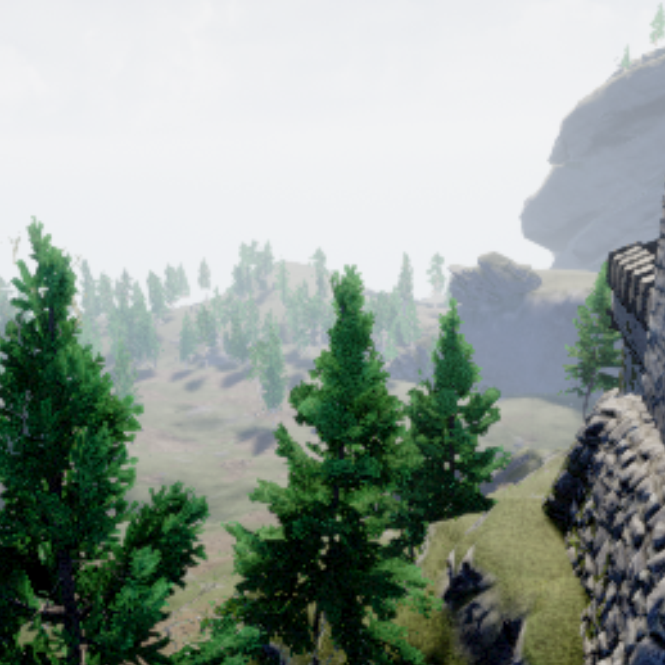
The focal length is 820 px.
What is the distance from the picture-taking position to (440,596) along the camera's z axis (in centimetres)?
1917

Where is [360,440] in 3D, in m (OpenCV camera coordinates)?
(0.56, 2.32, 16.75)

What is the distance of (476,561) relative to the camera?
18.5 m

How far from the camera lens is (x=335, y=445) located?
17526mm

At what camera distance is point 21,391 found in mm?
8050

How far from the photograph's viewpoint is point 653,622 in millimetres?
11006

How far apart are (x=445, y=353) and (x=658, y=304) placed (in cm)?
1580

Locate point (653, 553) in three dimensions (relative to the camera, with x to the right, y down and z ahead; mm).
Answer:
(4999, 3542, 12820)

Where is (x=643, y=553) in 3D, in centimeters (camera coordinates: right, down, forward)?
(498, 365, 1319)

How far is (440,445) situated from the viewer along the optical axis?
35349 mm

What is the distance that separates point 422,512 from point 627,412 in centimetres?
1676

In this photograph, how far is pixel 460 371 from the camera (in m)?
33.2

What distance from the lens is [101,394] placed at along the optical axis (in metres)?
8.13

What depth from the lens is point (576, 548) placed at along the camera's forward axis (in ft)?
59.5
